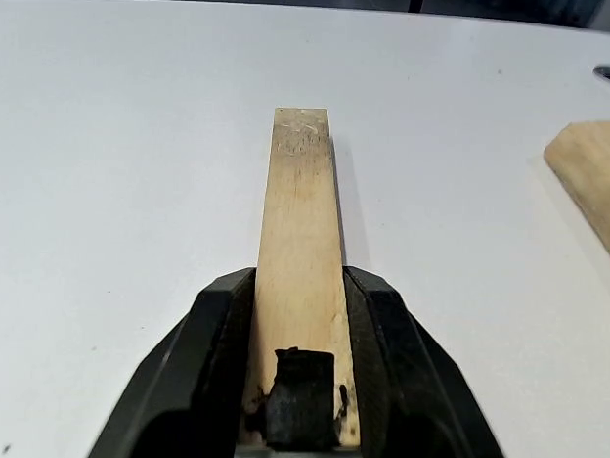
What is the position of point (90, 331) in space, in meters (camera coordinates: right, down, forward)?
(-0.066, 0.032, 0.090)

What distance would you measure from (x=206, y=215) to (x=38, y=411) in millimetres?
78

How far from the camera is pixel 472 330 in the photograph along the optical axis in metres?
0.10

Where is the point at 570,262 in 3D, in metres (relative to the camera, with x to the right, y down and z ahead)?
(0.105, 0.013, 0.116)

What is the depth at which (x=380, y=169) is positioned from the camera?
146 millimetres

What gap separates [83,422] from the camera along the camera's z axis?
74 millimetres

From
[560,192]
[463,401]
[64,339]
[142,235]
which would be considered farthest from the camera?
[560,192]

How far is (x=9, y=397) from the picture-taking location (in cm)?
7.7

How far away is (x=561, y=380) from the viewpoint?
0.09 metres

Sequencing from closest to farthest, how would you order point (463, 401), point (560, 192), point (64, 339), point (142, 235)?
point (463, 401)
point (64, 339)
point (142, 235)
point (560, 192)

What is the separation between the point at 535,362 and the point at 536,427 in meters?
0.02

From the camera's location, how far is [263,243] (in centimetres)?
10.2

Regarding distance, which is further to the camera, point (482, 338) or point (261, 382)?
point (482, 338)

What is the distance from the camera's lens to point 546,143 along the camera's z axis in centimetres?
16.9

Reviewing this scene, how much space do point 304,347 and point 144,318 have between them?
5.4 centimetres

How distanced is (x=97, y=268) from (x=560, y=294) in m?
0.17

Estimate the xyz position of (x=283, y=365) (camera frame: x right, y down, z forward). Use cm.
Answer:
(-0.6, 3.6, 7.5)

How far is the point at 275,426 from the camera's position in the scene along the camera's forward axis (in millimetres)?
67

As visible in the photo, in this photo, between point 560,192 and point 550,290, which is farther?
point 560,192

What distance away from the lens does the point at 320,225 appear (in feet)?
0.36

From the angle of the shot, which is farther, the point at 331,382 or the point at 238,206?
the point at 238,206

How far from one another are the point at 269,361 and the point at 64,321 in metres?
0.07

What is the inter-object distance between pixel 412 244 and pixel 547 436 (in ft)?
0.23
